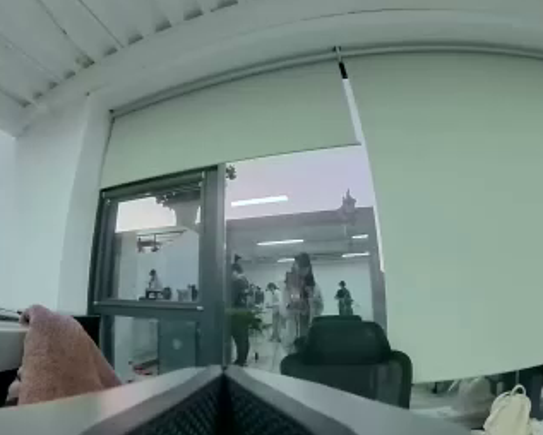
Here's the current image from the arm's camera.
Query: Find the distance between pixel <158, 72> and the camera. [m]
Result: That's 1.601 meters.
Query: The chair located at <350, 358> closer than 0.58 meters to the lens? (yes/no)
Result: No.
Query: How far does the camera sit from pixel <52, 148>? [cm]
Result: Its depth is about 162.1 centimeters.
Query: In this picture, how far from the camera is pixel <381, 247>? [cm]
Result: Estimated at 118.2 centimeters.
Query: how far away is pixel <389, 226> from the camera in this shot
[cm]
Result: Close to 120.0 centimeters.
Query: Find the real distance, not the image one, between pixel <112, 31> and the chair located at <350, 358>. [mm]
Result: 2501 millimeters
